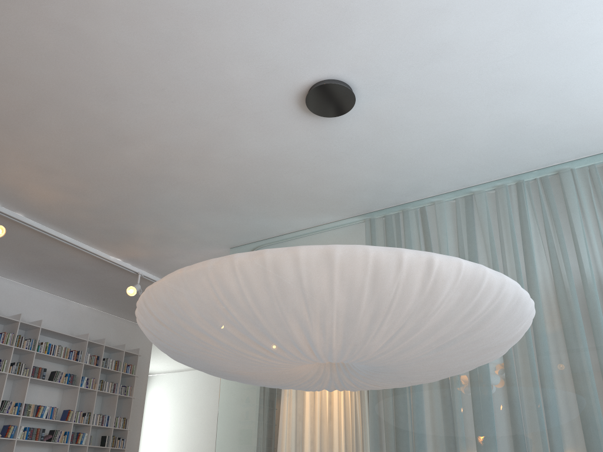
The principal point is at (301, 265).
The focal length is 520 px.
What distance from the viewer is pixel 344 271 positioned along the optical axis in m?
1.37

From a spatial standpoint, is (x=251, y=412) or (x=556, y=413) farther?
(x=251, y=412)

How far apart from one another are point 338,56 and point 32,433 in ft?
13.4

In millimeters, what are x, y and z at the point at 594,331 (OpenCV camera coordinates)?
(1464, 332, 2602)

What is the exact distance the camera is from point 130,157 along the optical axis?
2991 millimetres

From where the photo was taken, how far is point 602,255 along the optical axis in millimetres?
2706

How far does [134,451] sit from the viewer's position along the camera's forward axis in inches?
223

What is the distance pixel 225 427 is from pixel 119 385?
7.51 feet

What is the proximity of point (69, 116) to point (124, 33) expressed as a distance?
70cm

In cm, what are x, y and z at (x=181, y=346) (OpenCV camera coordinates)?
(-41, 28, 179)

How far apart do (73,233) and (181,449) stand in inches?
194

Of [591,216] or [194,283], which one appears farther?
[591,216]

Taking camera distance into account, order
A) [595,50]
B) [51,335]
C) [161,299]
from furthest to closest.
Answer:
[51,335] → [595,50] → [161,299]

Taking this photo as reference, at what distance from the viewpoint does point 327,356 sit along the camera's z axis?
5.57ft

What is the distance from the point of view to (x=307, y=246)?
1377mm

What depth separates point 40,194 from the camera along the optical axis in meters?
3.39

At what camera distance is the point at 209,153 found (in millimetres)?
2950

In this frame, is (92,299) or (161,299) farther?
(92,299)

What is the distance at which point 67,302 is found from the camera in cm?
528

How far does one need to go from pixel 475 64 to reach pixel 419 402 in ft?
5.82

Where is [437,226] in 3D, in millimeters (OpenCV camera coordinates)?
(847, -243, 3250)

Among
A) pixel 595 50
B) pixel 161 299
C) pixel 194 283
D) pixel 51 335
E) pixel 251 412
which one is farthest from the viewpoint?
pixel 51 335

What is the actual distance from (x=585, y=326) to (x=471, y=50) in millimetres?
1473
